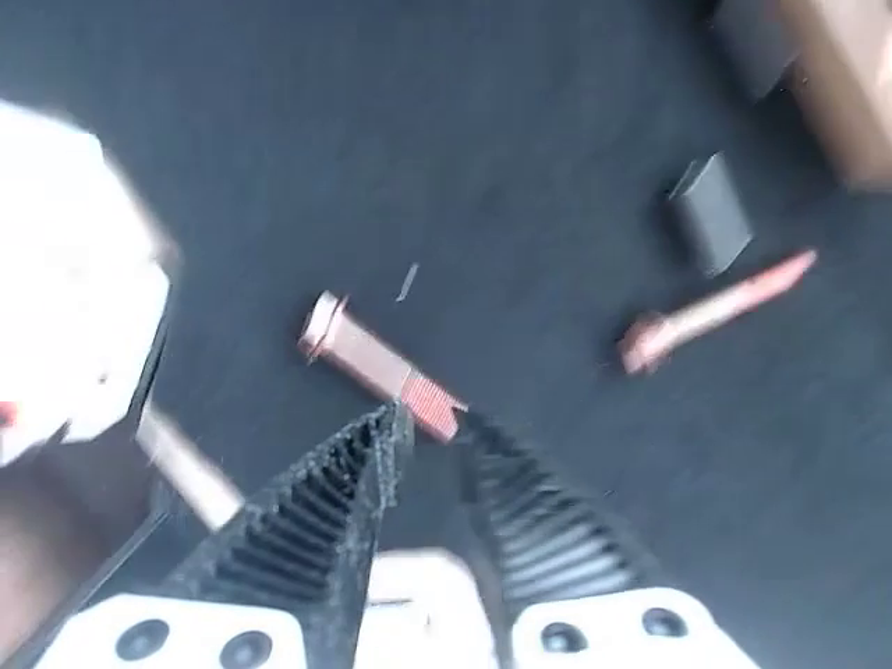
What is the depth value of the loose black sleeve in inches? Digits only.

9.8

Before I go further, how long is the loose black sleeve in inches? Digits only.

1.7

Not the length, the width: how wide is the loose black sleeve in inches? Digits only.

0.9

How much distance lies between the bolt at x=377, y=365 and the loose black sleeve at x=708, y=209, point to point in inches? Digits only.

5.8

